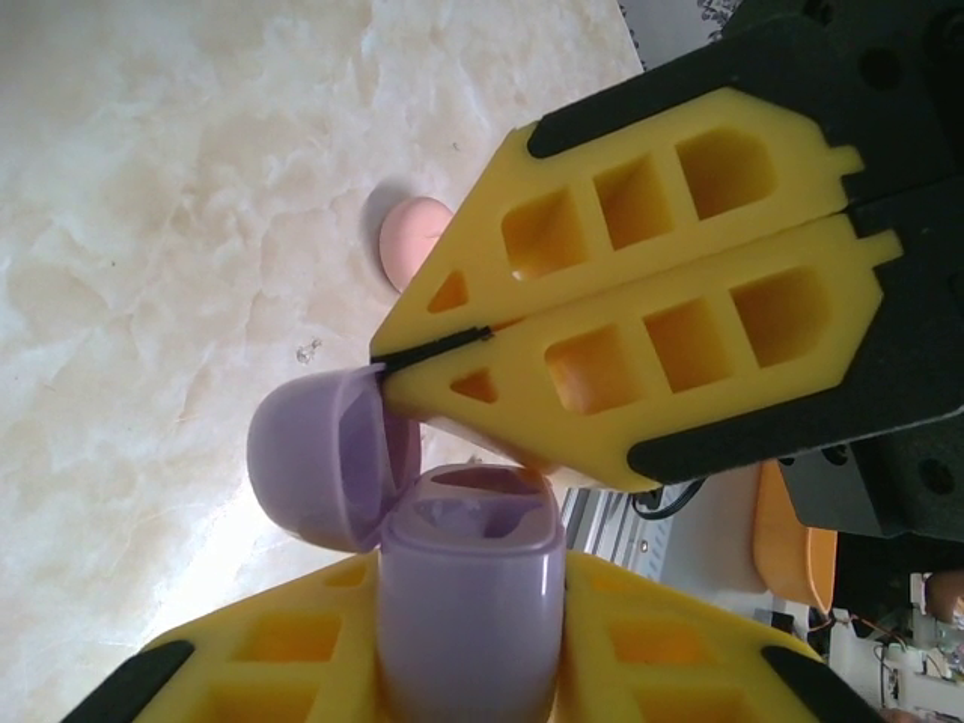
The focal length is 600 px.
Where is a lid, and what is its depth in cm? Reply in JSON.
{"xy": [333, 460], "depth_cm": 6.4}
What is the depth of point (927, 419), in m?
0.066
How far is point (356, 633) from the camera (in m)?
0.064
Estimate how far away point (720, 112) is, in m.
0.074
